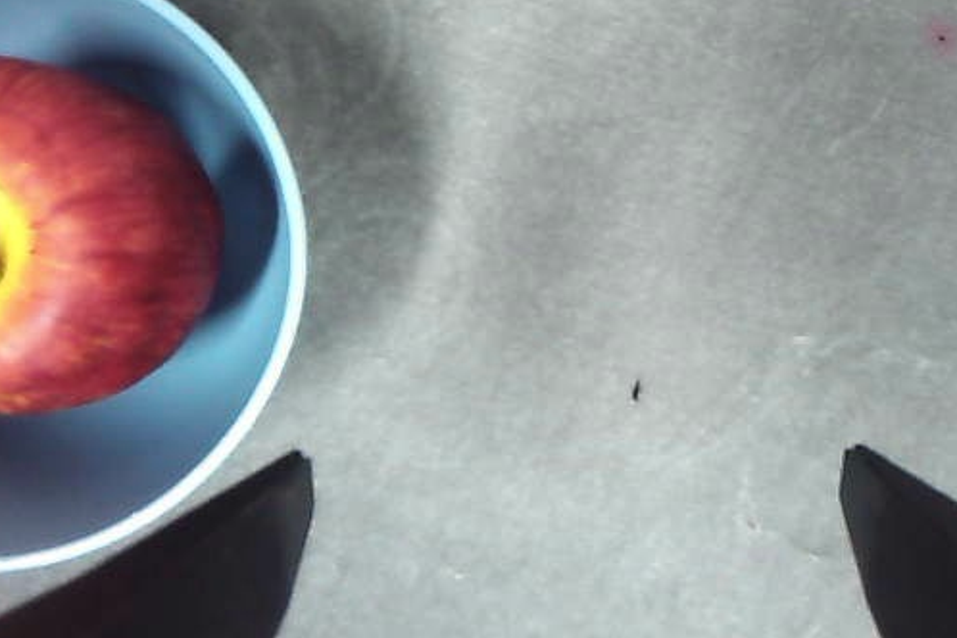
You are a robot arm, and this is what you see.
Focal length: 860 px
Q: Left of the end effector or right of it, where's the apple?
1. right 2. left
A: 2
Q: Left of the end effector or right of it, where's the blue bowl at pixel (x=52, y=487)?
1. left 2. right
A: 1
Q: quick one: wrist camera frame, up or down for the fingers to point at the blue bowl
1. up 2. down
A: 2
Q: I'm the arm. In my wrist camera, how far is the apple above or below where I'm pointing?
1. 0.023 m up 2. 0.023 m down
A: 1
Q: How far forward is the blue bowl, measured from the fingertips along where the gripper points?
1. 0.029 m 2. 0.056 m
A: 2
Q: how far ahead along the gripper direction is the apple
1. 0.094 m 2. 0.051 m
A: 2
